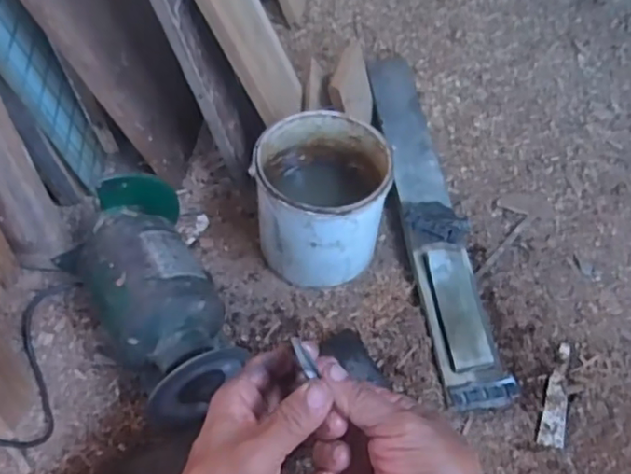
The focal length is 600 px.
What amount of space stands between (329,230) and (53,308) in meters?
0.400

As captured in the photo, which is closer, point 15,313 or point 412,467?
point 412,467

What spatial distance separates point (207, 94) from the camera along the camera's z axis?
2.697 ft

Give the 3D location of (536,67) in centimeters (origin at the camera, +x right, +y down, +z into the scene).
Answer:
(42.9, -32.9, 116.9)

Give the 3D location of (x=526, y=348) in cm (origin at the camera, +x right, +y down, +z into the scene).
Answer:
(28.3, 15.0, 80.8)

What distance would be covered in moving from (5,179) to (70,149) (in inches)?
6.03

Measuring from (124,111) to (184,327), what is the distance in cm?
37.8

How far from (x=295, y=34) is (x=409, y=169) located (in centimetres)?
42.7

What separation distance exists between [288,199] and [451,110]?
0.416 m

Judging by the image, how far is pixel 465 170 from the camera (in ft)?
3.302

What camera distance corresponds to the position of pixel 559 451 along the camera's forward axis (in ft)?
2.347

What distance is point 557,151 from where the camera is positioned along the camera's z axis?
40.85 inches

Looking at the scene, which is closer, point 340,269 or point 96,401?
point 96,401

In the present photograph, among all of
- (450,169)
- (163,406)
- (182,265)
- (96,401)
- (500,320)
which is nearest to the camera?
(163,406)

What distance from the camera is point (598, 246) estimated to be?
0.915m

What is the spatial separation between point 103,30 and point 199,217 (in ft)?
0.979

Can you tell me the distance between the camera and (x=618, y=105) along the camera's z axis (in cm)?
111.3

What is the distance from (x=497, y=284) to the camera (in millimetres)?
865

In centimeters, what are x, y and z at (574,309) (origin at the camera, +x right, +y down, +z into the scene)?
(36.5, 10.2, 84.8)

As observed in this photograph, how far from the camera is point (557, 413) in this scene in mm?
742

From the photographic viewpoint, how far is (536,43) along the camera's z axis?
120.8 centimetres

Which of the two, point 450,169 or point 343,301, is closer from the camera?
point 343,301

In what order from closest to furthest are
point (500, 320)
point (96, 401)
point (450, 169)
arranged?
point (96, 401) → point (500, 320) → point (450, 169)
